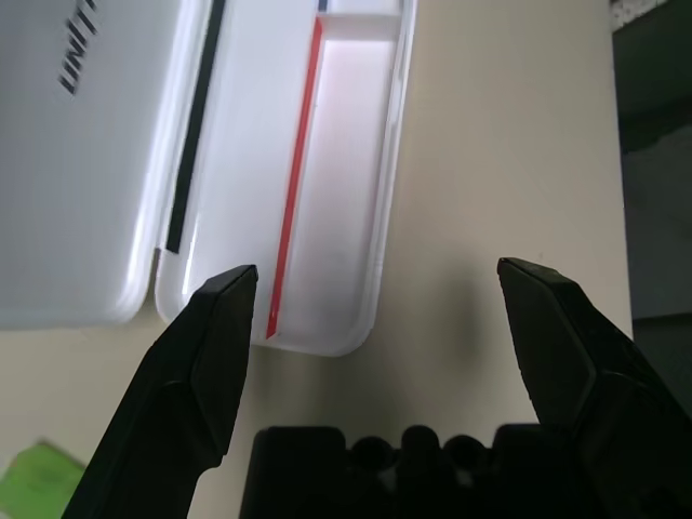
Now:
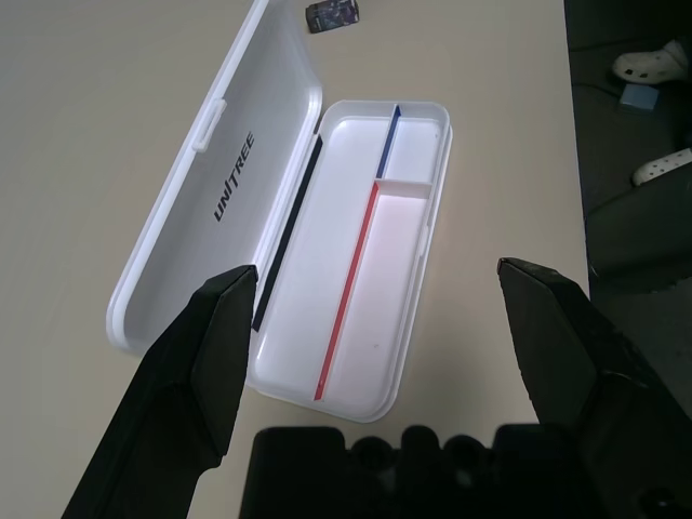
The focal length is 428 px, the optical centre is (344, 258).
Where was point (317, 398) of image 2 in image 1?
[270, 334]
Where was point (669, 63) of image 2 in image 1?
out of view
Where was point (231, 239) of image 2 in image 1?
[107, 121]
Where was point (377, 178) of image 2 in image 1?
[321, 12]
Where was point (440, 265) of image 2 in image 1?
[419, 136]
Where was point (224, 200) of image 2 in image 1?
[74, 57]
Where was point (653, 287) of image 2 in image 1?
[641, 143]
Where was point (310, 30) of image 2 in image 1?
out of view
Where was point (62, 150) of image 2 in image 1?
out of view
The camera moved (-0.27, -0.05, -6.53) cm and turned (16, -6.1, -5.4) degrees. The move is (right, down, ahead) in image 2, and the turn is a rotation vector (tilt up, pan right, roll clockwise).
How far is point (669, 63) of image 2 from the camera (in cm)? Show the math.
In image 1: out of view, so can't triangulate
Estimated depth ≈ 100.8 cm
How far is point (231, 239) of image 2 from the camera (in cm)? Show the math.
In image 1: (107, 121)
Lens distortion: small
Without the rotation = (107, 121) rotated by (-16, 6.1, 5.4) degrees = (181, 231)
Disparity in x = 181 - 231 = -50 px
Pixels from centre = 181 - 344 = -163 px
Depth = (focal length · move right - pixels from centre · move ahead) / disparity = (428 · (-0.27) - (-163) · (-6.53)) / (-50) = (-115.56 - 1064.39) / (-50) = -1179.95 / (-50) = 23.6 cm
